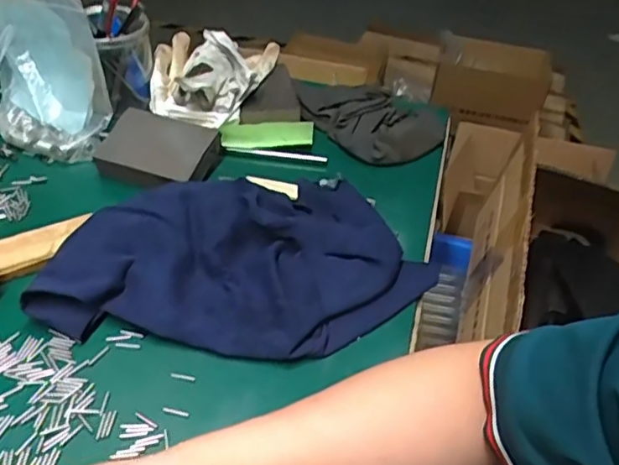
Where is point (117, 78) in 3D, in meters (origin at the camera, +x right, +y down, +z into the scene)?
(-0.203, -0.162, 0.613)

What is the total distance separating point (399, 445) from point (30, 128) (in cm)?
47.0

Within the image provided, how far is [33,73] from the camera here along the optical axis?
0.573m

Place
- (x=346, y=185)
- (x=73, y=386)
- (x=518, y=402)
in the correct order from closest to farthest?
(x=518, y=402) → (x=73, y=386) → (x=346, y=185)

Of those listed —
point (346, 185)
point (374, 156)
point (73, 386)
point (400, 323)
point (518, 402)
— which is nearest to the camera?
point (518, 402)

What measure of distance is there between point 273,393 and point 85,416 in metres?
0.121

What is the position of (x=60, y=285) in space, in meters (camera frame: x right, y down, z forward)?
(-0.175, 0.037, 0.409)

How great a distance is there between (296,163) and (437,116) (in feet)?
0.709

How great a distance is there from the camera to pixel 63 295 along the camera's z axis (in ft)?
1.332

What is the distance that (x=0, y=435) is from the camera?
36.0 cm

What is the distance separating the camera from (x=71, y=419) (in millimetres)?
371

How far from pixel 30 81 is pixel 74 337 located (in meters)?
0.295

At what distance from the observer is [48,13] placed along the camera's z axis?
549 millimetres

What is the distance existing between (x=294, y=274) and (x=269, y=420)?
149mm

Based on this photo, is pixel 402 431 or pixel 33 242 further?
pixel 33 242

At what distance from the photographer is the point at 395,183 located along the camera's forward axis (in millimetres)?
580

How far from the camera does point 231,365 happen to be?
0.403 metres

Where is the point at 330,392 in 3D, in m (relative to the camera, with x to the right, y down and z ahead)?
(0.012, 0.092, 0.333)

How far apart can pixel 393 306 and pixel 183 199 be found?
0.191m

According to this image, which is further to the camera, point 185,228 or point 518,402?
point 185,228

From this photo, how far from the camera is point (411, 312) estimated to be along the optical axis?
0.445 m

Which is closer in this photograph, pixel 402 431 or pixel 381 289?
pixel 402 431

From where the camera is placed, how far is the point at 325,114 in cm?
62.7
